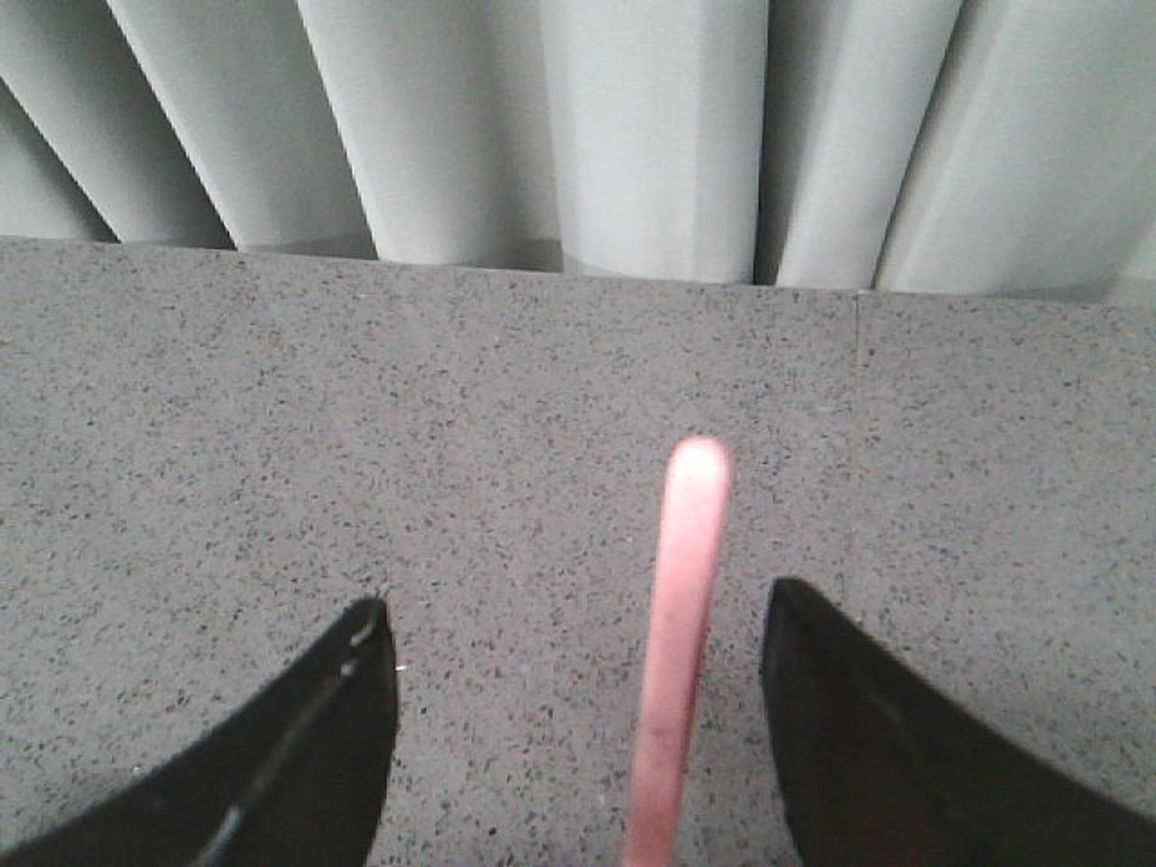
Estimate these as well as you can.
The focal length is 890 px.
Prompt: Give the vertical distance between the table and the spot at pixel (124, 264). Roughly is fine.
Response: about 0 centimeters

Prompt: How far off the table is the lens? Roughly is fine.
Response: about 30 centimeters

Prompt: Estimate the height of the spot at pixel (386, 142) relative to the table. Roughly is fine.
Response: about 7 centimeters

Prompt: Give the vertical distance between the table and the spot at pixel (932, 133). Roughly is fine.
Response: about 8 centimeters

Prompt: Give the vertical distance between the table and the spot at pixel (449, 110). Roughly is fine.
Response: about 7 centimeters

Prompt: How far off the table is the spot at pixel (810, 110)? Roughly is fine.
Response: about 8 centimeters

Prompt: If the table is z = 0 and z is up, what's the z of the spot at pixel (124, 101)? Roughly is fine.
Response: about 7 centimeters

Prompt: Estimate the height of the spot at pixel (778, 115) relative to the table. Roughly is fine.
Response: about 7 centimeters

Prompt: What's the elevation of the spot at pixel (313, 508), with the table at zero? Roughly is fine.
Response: about 0 centimeters

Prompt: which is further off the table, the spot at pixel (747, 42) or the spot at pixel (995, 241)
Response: the spot at pixel (747, 42)

